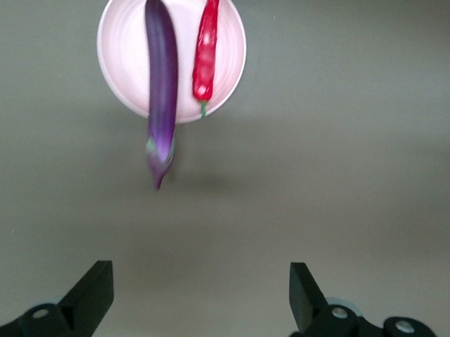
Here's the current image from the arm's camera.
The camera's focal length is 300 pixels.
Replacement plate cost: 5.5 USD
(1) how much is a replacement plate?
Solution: 5.5 USD
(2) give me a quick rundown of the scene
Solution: A pink plate sits at the top of a plain grey surface, holding a long purple eggplant and a red chili pepper. The eggplant hangs over the plate's edge. Two black gripper jaws show at the bottom corners.
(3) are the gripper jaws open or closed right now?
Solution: The gripper jaws are open, with a wide gap between them.
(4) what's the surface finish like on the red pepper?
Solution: It's smooth and glossy, with bright highlights along it.
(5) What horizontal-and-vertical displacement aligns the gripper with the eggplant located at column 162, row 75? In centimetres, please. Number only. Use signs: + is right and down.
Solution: [-6.7, -14.5]
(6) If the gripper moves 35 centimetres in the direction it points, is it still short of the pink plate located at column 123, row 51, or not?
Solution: No.
